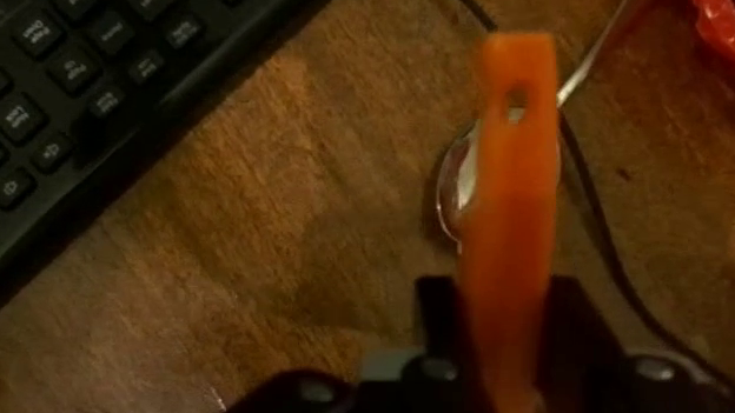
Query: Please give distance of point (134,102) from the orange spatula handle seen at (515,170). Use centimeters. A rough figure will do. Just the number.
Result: 20
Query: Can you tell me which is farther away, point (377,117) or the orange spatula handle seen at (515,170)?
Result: point (377,117)
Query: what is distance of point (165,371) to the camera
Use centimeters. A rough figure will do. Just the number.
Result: 32
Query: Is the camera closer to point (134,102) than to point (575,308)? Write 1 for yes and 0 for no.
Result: 0
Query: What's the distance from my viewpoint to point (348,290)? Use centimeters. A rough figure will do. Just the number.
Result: 34
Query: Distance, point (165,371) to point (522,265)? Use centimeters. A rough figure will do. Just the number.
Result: 21
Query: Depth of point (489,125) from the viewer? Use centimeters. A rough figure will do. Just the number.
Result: 15
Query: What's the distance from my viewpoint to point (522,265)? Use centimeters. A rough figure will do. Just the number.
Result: 15
